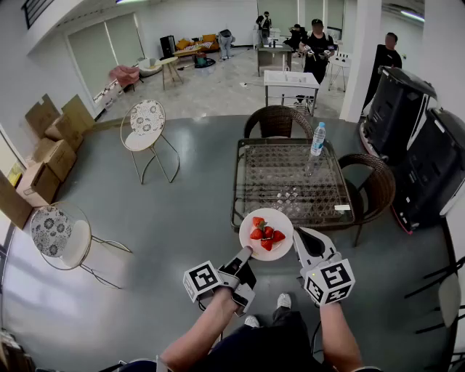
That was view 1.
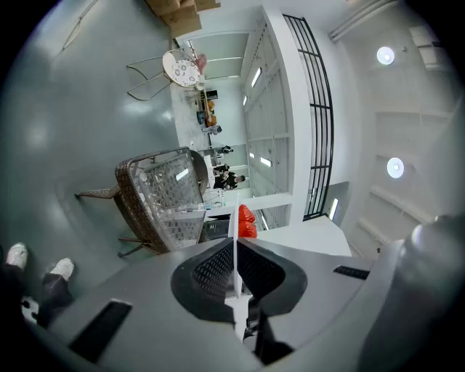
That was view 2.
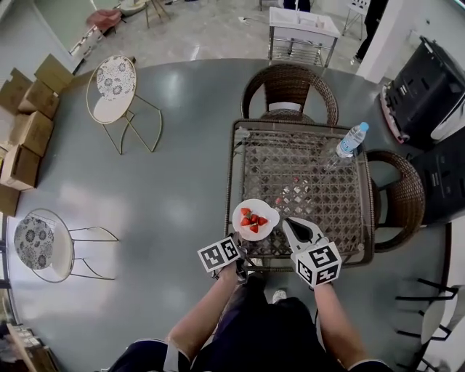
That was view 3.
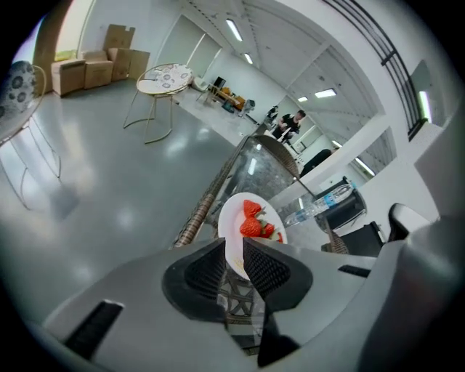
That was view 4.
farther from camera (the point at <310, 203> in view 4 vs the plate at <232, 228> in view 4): The point at <310, 203> in view 4.
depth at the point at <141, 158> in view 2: 0.3 m.
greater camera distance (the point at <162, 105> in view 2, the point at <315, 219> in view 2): The point at <315, 219> in view 2.
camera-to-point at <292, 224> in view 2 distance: 2.6 m.
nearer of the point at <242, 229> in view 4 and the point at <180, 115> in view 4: The point at <242, 229> in view 4.
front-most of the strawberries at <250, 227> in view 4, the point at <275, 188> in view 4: The strawberries at <250, 227> in view 4.
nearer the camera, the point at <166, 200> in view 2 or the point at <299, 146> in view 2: The point at <166, 200> in view 2.
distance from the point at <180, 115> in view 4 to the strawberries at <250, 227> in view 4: 1.9 m.
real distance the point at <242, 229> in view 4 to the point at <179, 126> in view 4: 1.5 m.
